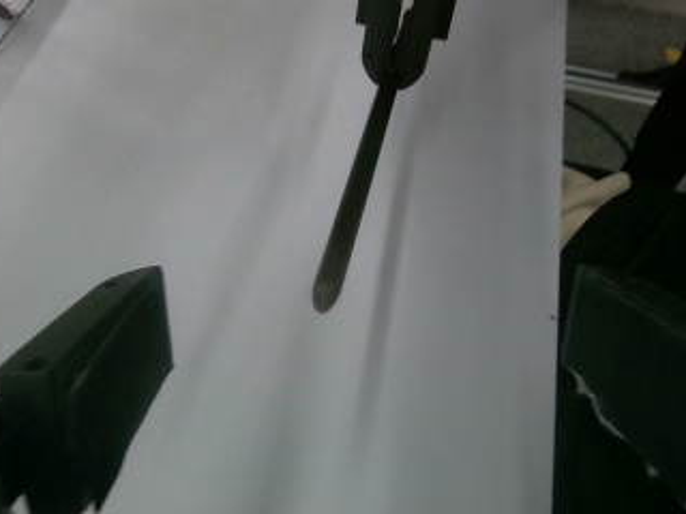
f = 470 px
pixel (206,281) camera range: 19 centimetres
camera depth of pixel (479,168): 24 centimetres
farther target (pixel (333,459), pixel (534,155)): pixel (534,155)
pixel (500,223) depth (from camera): 22 centimetres
